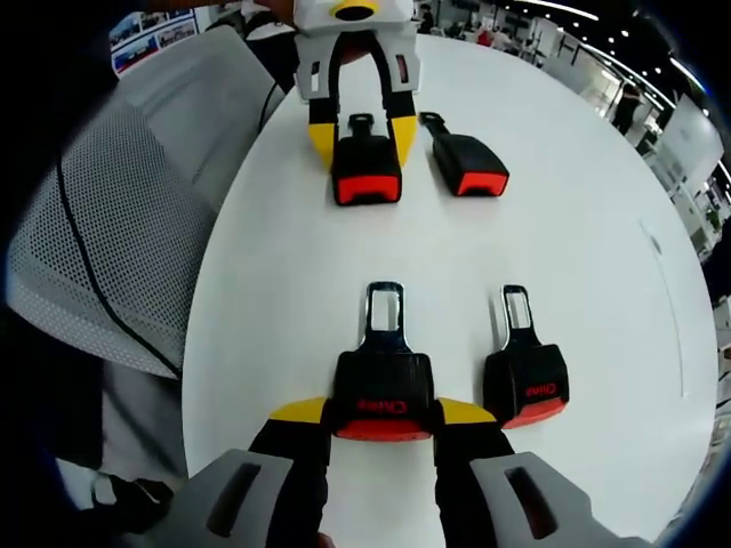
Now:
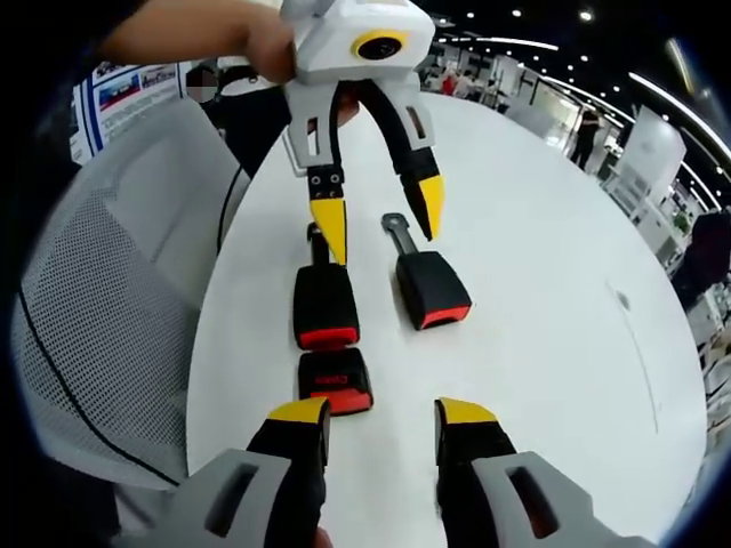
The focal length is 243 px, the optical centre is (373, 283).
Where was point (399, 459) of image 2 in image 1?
[435, 324]
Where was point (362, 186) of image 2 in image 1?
hidden
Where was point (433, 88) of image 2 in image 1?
[469, 40]
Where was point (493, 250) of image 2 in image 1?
[528, 156]
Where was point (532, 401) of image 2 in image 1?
[574, 293]
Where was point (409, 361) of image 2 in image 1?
[447, 223]
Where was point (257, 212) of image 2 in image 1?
[295, 115]
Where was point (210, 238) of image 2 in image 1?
[247, 137]
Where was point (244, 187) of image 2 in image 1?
[282, 101]
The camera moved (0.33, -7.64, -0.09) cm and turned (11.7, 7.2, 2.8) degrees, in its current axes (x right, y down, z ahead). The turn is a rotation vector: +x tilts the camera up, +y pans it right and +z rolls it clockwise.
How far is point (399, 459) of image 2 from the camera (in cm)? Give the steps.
Same point in image 1: (435, 324)
Lens distortion: too large to triangulate
Depth by eye ≈ 14.6 cm
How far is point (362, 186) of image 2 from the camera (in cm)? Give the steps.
Same point in image 1: hidden, so can't triangulate
Depth by eye ≈ 34.7 cm
